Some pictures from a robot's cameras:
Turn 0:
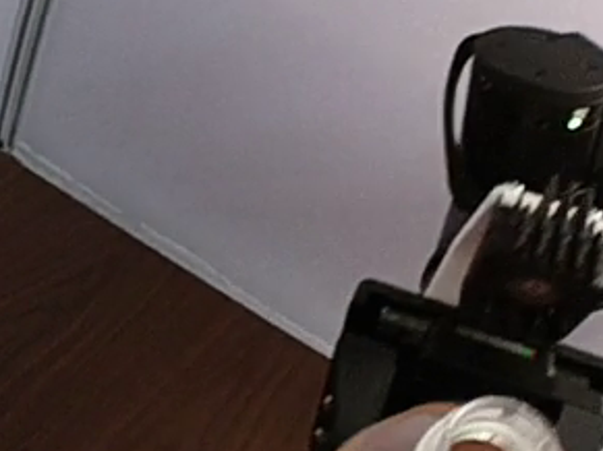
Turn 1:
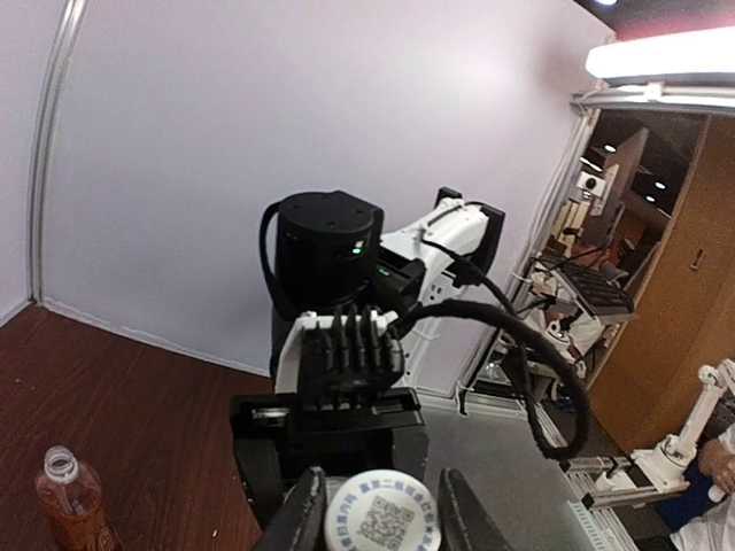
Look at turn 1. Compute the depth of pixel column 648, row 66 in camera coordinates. 0.400 meters
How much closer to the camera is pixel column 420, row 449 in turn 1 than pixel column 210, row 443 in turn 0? 0.432 meters
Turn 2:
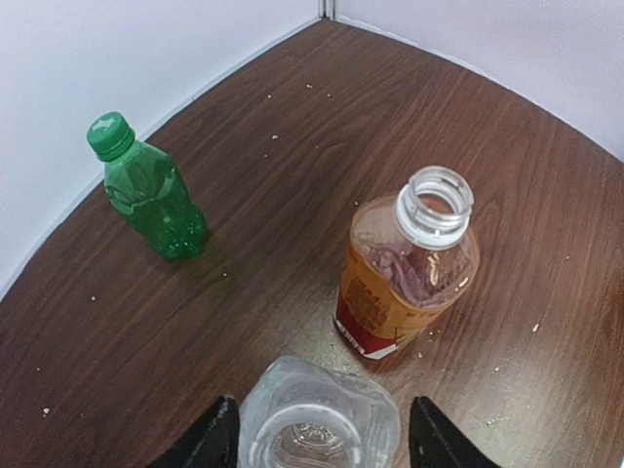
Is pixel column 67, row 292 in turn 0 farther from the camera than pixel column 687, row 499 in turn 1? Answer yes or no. no
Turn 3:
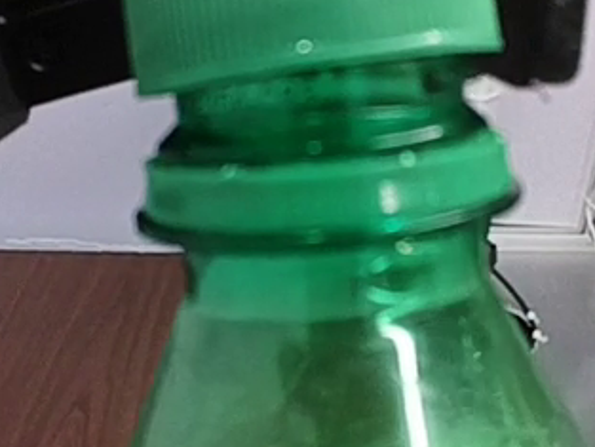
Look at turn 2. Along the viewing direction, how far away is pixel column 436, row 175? 0.123 meters
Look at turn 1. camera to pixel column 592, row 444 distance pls 2.187 meters
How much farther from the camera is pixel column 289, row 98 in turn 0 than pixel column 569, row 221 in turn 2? 0.445 meters
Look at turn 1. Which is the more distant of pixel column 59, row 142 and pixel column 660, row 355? pixel column 660, row 355
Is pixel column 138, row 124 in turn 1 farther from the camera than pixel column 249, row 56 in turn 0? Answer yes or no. no
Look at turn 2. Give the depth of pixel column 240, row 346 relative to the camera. 0.269 meters
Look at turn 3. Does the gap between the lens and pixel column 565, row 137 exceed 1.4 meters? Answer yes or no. no
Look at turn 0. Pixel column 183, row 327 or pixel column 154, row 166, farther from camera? pixel column 154, row 166
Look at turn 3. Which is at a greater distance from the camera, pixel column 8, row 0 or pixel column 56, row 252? pixel column 56, row 252
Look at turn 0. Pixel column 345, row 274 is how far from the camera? 0.816 meters
